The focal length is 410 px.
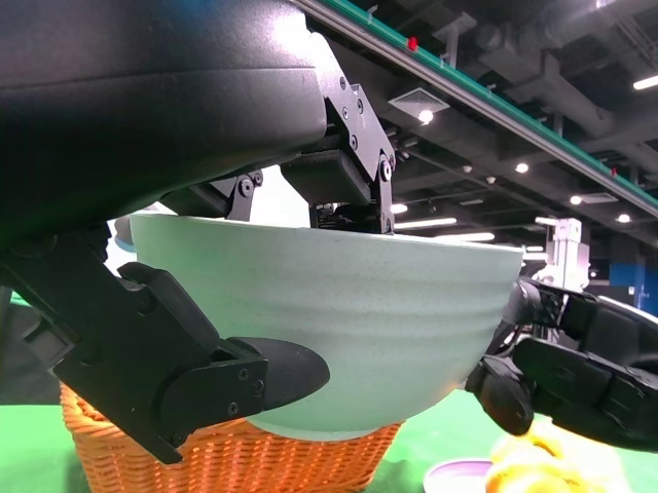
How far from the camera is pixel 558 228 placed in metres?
2.563

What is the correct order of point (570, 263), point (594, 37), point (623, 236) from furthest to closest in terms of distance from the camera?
point (623, 236), point (594, 37), point (570, 263)

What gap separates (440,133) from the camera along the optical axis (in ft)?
15.794

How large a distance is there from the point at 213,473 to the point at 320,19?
134.51 inches

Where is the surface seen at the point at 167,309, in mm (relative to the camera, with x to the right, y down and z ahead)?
(-30, 11, 71)

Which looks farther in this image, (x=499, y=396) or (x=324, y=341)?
(x=499, y=396)

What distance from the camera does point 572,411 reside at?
231 mm

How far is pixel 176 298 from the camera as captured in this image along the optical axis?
74 millimetres

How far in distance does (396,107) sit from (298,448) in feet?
15.139

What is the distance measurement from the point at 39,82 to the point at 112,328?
0.039 metres

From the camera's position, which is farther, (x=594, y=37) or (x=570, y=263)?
(x=594, y=37)

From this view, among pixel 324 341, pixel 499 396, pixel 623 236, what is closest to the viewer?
pixel 324 341

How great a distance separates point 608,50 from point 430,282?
456.8 cm

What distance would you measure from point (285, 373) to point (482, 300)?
70 millimetres

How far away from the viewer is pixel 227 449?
27.1 cm

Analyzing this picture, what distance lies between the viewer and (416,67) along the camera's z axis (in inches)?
143.37

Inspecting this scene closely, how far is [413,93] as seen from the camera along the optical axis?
4.218 meters

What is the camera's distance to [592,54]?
363.8 cm

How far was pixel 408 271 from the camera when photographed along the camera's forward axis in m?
0.112

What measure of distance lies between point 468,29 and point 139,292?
4.005 metres

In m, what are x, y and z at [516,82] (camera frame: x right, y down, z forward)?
(1.825, -1.666, 4.021)

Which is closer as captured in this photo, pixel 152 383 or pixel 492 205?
pixel 152 383

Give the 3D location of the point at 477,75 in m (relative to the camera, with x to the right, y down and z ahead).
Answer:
(1.424, -1.731, 4.011)
